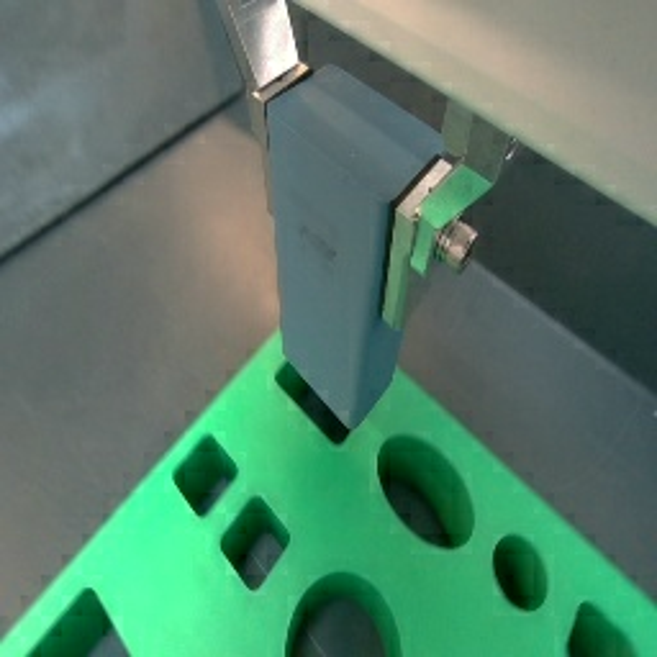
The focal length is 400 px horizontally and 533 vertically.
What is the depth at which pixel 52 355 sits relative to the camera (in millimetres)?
303

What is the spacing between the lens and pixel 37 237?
36.0 cm

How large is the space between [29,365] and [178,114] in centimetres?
24.1

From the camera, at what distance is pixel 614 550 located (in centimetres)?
24.6

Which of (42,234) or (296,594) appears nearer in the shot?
(296,594)

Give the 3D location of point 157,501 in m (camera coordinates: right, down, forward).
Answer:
(-0.085, 0.068, 0.207)

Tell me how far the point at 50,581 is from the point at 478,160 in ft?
0.917

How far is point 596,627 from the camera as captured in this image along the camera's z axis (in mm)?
193

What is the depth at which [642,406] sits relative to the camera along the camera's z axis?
291 mm

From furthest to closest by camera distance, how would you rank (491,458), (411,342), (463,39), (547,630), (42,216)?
(42,216), (411,342), (491,458), (547,630), (463,39)

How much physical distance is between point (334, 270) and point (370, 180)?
0.105ft

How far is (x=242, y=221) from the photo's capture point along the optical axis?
372 millimetres

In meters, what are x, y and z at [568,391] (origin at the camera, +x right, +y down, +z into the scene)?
(0.184, 0.035, 0.296)

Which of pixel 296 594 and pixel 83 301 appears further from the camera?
pixel 83 301

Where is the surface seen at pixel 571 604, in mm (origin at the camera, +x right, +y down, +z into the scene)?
(118, 98, 187)

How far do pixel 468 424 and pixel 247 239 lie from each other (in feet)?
0.715

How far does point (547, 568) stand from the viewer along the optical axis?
7.64 inches

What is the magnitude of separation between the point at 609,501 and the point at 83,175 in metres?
0.473

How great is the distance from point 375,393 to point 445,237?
3.33 inches

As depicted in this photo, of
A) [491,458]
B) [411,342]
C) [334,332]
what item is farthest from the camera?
[411,342]

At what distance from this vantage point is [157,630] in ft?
0.592

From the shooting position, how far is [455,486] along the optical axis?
22.3 centimetres

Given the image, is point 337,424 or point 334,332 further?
point 337,424
